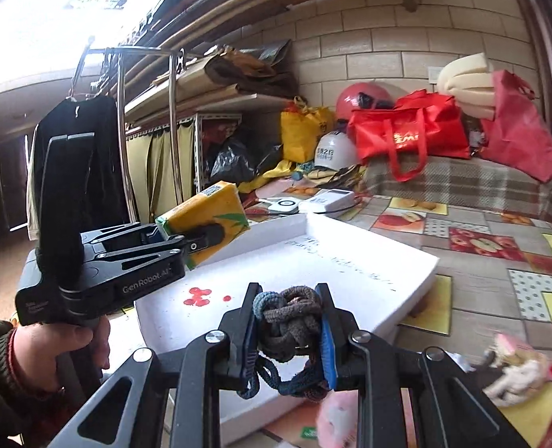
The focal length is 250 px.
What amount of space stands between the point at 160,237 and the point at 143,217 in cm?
160.2

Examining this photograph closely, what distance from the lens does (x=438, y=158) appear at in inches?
24.25

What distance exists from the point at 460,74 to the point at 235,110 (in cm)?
100.9

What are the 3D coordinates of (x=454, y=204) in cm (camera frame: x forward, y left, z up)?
(61.9, -55.1, 6.3)

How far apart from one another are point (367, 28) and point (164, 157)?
128.3 cm

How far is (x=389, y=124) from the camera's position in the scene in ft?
2.249

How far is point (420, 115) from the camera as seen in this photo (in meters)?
0.601

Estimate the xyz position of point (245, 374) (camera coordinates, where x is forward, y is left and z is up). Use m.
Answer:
(0.066, 0.010, -0.047)

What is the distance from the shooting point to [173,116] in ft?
2.811

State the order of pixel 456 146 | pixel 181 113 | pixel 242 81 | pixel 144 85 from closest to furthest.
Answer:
pixel 456 146, pixel 242 81, pixel 181 113, pixel 144 85

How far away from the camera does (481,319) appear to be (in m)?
0.186

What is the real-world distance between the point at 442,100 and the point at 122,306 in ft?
2.885

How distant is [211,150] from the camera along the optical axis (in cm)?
115.4

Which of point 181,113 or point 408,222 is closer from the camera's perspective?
point 408,222

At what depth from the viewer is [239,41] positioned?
4.182 feet

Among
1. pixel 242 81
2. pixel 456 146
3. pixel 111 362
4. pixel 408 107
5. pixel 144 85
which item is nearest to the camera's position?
pixel 111 362

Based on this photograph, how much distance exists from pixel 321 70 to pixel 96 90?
230.5 centimetres

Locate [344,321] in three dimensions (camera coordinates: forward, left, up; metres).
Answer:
(0.088, -0.026, -0.038)

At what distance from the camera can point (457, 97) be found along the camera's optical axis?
22.73 inches

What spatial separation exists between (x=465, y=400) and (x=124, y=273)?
0.159 metres

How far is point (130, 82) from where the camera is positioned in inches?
59.58

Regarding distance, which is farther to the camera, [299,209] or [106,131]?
[106,131]

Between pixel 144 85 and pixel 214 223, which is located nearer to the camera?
pixel 214 223
